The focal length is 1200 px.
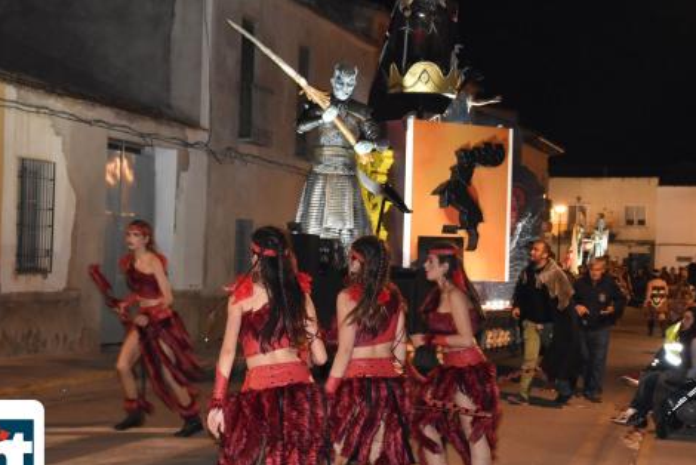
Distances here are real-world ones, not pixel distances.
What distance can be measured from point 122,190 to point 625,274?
22.8 metres

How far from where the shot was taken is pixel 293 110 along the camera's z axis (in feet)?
91.1

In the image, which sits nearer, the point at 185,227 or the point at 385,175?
the point at 385,175

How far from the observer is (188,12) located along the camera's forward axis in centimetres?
2274

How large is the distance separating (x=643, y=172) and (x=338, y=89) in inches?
2577

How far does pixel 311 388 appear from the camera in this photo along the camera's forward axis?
20.5 ft

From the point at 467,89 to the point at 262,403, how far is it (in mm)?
10656

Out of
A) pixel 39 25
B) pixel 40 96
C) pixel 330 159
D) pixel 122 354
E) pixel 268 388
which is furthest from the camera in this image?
pixel 39 25

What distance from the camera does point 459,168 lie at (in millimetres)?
15606

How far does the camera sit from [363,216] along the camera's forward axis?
46.9ft

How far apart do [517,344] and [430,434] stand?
370 inches

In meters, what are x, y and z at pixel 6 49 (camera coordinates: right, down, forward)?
(-6.23, -3.34, 22.03)

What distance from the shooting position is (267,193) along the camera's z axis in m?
26.1

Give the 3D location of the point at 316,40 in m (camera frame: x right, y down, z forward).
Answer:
(-0.74, -4.48, 28.22)

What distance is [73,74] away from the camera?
22.3 m

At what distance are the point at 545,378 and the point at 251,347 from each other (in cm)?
976

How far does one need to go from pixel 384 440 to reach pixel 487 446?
1.16m

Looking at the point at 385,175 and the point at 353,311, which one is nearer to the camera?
the point at 353,311

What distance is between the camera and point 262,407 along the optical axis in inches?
240

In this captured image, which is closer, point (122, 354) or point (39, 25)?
point (122, 354)

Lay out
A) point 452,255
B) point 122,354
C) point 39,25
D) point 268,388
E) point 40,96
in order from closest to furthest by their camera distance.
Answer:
point 268,388 < point 452,255 < point 122,354 < point 40,96 < point 39,25

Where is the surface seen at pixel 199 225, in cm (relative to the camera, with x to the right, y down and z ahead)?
(-282, -13, 2282)

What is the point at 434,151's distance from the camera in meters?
15.5
